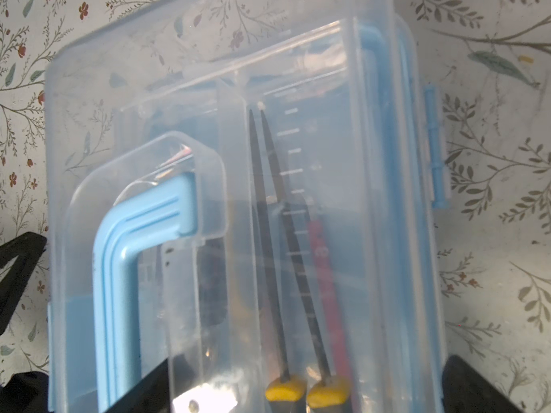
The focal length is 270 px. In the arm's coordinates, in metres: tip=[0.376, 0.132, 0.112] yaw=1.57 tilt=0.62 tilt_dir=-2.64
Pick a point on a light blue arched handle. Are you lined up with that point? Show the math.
Light blue arched handle: pixel (154, 217)
Spot straight below the gripper: (359, 303)
Error right in the picture ≈ -0.048 m
Error up in the picture ≈ 0.051 m
Picture right, in the arm's axes = (cos(yaw), sin(yaw)) = (cos(1.57), sin(1.57)) = (0.001, 1.000)
Picture up, in the arm's axes = (-sin(yaw), cos(yaw)) = (-1.000, 0.001)
Move = error right · picture right + error up · picture up = -0.048 · (0.001, 1.000) + 0.051 · (-1.000, 0.001) = (-0.051, -0.048) m
Target = tip + move = (0.376, 0.132) + (-0.051, -0.048) = (0.325, 0.084) m
Length of the move = √((-0.051)² + (-0.048)²) = 0.070 m
Lined up (within 0.02 m)? 0.070 ≥ 0.02, so no
